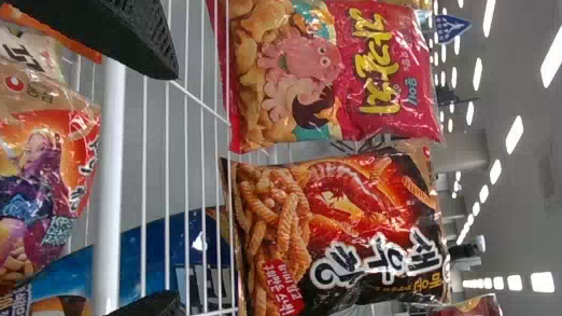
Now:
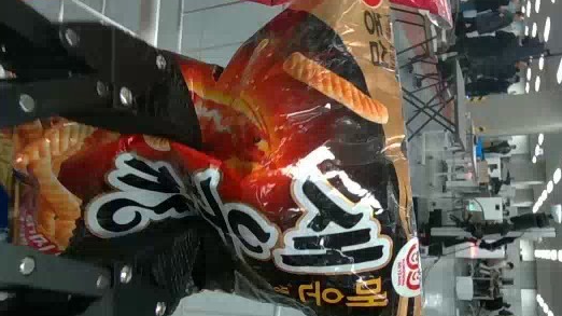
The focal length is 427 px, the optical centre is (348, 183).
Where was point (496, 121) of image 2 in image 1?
hidden
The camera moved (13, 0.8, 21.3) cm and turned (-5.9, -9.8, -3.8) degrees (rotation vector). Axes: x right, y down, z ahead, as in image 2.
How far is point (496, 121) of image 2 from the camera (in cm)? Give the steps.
Same point in image 1: hidden, so can't triangulate
Estimated depth ≈ 570.0 cm
